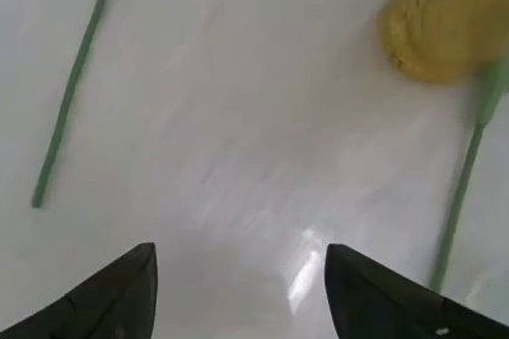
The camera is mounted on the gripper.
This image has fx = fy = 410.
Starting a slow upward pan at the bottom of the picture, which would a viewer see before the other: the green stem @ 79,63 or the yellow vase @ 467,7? the green stem
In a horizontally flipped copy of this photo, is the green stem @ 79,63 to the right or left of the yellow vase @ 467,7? right
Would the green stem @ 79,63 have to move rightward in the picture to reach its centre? yes
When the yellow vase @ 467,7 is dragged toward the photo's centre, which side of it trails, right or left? right
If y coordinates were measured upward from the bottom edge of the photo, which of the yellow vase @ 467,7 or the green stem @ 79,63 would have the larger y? the yellow vase
